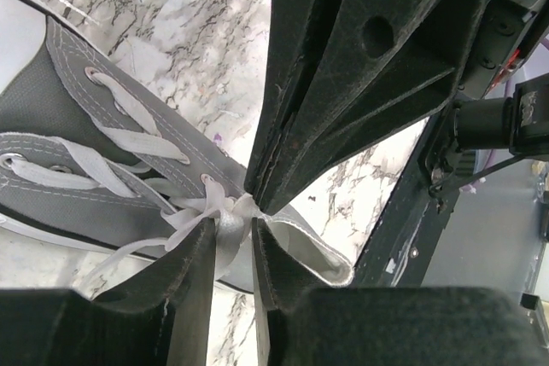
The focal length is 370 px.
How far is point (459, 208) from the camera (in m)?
0.506
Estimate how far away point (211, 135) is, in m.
0.243
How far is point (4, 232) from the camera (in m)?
0.171
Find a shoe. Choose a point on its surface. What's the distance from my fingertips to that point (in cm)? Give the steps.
Where the fingertips would meet: pixel (233, 226), depth ≈ 14.9 cm
Shoe: pixel (32, 136), depth ≈ 13.3 cm
Forward = object depth - fingertip depth = 13.3 - 14.9 = -1.6 cm
Right of the fingertips ≈ -7.2 cm
Down from the fingertips ≈ -3.4 cm
Straight-line distance = √(forward² + right² + down²) = √((-1.6)² + (-7.2)² + (-3.4)²) = 8.1 cm
